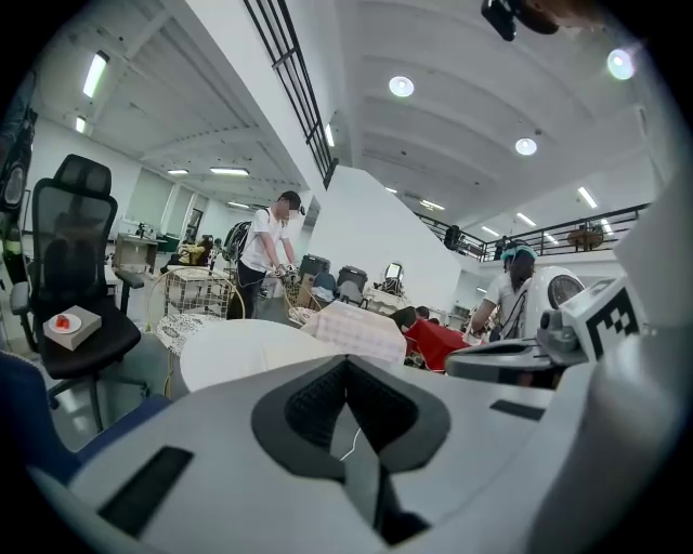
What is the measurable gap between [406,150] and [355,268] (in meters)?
4.835

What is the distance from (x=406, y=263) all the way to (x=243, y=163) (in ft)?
14.593

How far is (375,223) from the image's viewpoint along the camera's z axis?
12.677ft

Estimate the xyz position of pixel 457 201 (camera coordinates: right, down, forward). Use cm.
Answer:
(510.9, -342.1, 624.3)

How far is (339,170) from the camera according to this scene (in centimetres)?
394.1

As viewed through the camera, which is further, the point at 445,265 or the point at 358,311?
the point at 445,265

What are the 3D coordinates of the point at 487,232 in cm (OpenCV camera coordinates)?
(711.8, -222.8, 652.7)

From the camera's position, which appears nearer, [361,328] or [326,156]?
[361,328]

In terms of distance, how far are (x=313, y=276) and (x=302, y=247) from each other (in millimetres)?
3348

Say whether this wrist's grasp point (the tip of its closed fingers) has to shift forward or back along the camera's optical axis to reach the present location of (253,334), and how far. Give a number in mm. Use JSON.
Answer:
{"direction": "forward", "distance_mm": 424}

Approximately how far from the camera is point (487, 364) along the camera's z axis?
0.105 metres

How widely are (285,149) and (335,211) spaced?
2151 mm

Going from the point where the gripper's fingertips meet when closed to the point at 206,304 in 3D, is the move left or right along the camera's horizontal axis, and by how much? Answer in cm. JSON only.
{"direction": "left", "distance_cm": 176.9}

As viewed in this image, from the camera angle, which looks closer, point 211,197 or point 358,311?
point 358,311

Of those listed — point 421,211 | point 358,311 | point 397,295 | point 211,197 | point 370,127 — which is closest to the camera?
point 358,311

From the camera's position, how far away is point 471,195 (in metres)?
5.410

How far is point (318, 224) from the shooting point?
3.976 meters

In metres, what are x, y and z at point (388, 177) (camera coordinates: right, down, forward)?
(1.902, -4.408, 6.540)

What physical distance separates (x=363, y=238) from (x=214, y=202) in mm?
5559

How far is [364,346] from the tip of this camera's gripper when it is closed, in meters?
0.989

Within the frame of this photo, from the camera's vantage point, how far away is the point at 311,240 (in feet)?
13.051

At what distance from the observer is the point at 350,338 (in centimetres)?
102.1

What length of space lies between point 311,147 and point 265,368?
3685mm

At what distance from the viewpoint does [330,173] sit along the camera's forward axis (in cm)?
400.0

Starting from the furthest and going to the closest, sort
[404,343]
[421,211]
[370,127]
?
1. [421,211]
2. [370,127]
3. [404,343]

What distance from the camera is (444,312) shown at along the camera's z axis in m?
3.589

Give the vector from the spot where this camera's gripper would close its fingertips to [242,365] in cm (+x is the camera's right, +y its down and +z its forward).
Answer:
(-29.0, 19.0, 26.1)
